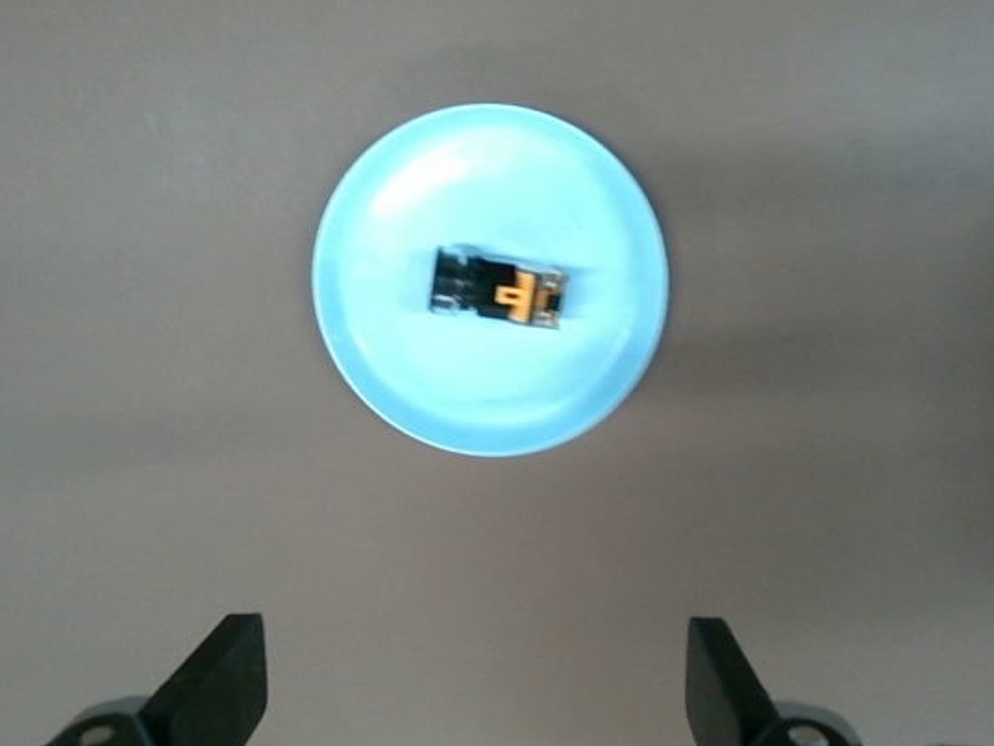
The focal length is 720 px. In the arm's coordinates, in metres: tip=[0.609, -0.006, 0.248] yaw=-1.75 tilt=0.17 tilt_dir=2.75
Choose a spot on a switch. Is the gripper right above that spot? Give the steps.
Switch: pixel (502, 289)
Spot straight below the gripper: (517, 384)
Gap right in the image ≈ -0.005 m
Gap up in the image ≈ 0.059 m
Image right, in the arm's axes = (cos(yaw), sin(yaw)) = (cos(-1.75), sin(-1.75)) = (-0.178, -0.984)
Image up, in the arm's axes = (-sin(yaw), cos(yaw)) = (0.984, -0.178)
Move = gap right × image right + gap up × image up = -0.005 × (-0.178, -0.984) + 0.059 × (0.984, -0.178) = (0.059, -0.006) m
New position = tip + move = (0.609, -0.006) + (0.059, -0.006) = (0.668, -0.012) m
Length of the move = √(0.059² + (-0.006)²) = 0.059 m
Lined up (within 0.02 m)? 0.059 ≥ 0.02, so no
